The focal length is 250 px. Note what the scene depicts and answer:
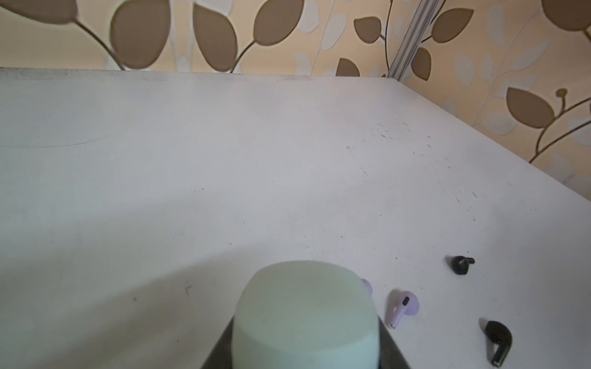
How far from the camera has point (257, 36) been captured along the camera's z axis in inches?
17.84

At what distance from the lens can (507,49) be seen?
21.66 inches

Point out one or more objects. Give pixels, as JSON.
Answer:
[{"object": "pale mint rounded plastic case", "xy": [305, 328]}]

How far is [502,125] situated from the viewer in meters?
0.586

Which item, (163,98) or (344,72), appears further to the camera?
(344,72)

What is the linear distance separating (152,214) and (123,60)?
0.280m

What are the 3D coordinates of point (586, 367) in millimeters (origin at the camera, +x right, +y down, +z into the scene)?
(239, 140, 198)

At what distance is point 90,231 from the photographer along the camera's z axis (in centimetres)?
17.9

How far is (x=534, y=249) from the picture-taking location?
29.6cm

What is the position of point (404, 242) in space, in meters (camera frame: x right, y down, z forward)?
(0.109, 0.054, 0.248)

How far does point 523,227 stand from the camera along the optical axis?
0.324 metres

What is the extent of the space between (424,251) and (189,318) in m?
0.213

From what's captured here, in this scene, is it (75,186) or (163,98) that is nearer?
(75,186)

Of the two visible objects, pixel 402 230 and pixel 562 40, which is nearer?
pixel 402 230

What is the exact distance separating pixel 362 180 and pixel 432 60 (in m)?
0.574

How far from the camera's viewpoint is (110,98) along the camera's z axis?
296mm

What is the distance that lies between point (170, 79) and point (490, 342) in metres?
0.449

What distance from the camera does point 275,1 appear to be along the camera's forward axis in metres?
0.434
